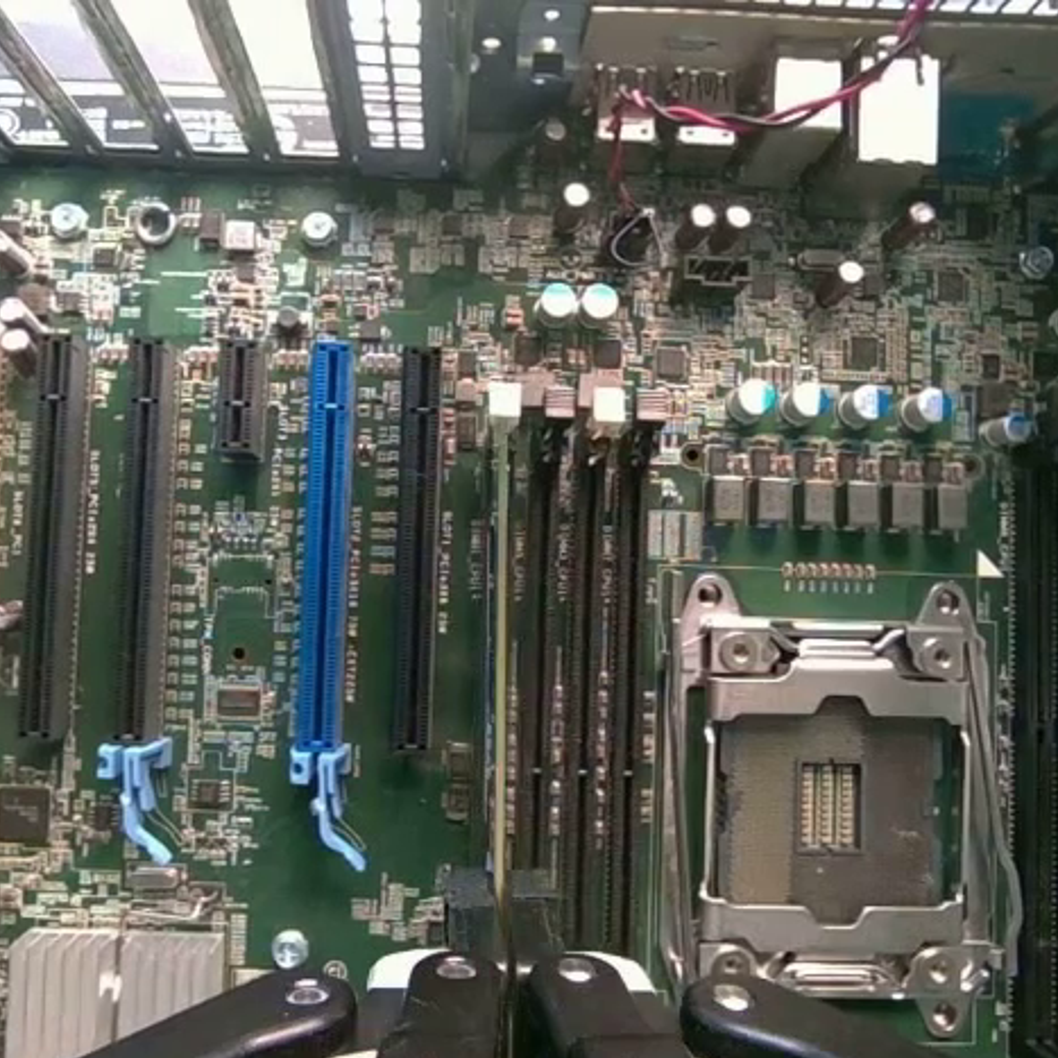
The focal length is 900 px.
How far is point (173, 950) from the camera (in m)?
0.194
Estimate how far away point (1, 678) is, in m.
0.202
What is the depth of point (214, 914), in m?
0.201
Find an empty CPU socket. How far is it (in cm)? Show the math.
Pixel: (832, 782)
Edge pixels: (833, 625), (850, 991)
Span in pixels = √((850 − 833)² + (991 − 625)²) = 366 px
Physical span ≈ 8.2 cm
Distance from the camera = focal length × physical span / span in pixels = 900 × 8.2 / 366 = 20.2 cm
